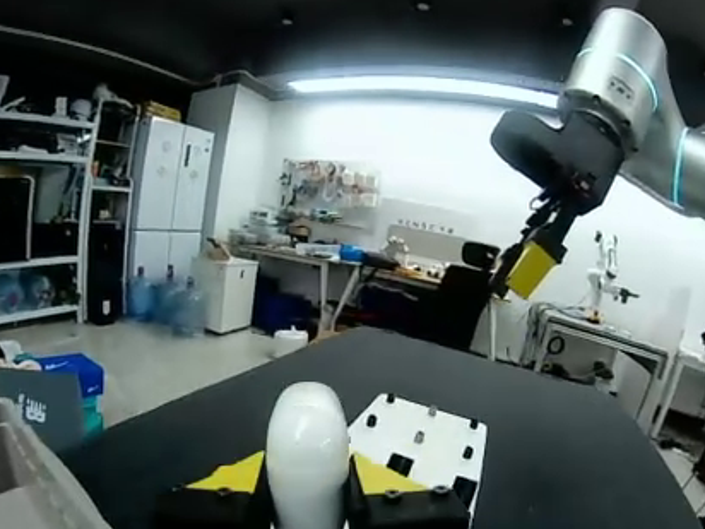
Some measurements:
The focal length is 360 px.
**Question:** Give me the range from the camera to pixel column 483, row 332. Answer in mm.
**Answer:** ~2990 millimetres

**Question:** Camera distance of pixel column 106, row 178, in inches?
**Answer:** ~103.6 inches

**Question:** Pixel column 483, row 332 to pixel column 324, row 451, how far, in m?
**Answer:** ~3.175 metres

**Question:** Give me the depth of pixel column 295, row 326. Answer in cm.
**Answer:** ~305.1 centimetres

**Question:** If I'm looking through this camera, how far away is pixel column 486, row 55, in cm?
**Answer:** ~270.3 centimetres

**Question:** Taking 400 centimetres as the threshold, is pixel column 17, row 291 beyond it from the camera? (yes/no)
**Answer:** No

